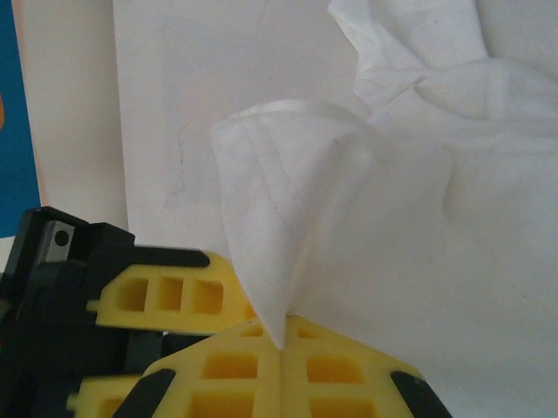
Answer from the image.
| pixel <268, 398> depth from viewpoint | 2.2 inches. |
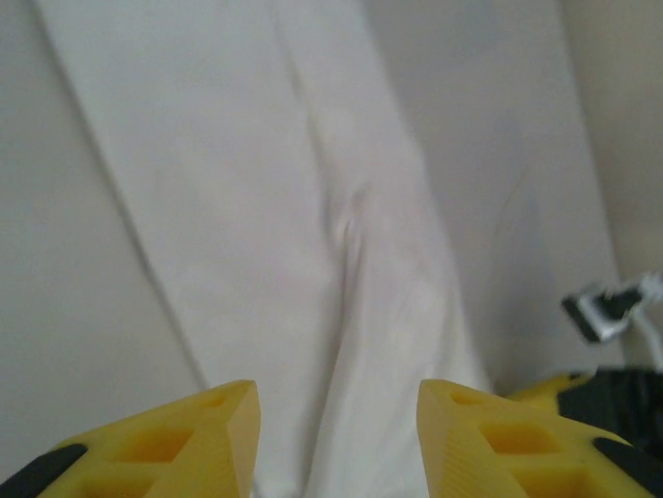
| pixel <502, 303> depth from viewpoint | 14.5 inches. |
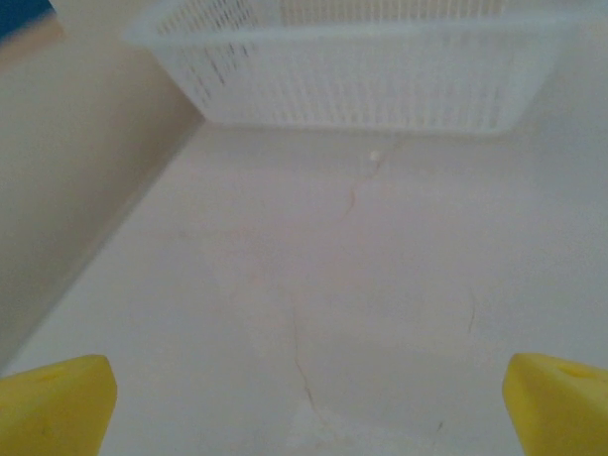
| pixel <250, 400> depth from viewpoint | 8.0 inches. |
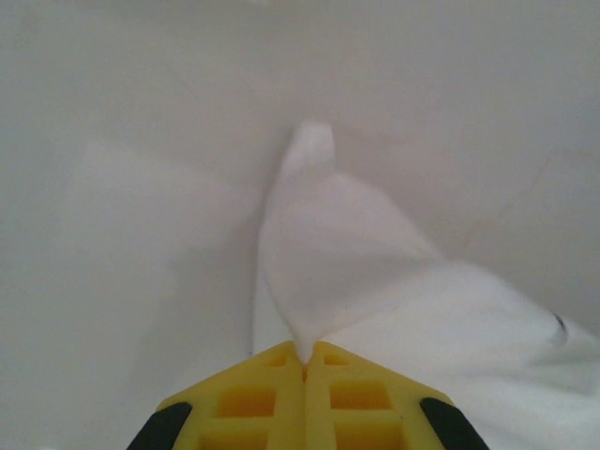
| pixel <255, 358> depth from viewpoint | 3.3 inches. |
